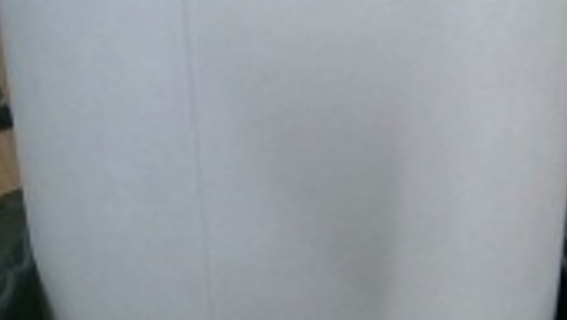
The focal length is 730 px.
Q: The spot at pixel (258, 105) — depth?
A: The distance from the camera to the spot at pixel (258, 105) is 5.4 cm.
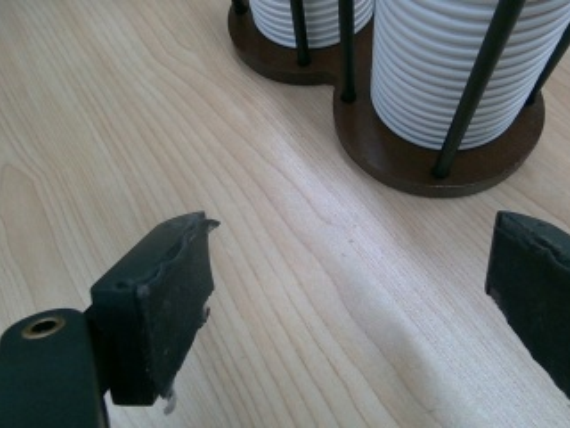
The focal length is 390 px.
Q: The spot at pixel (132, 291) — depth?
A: The distance from the camera to the spot at pixel (132, 291) is 6.5 cm.
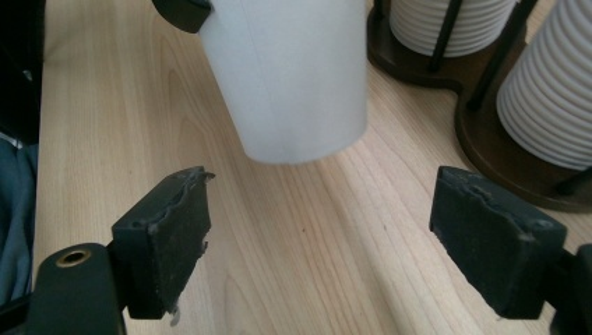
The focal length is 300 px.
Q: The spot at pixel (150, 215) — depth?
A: The distance from the camera to the spot at pixel (150, 215) is 6.7 cm.
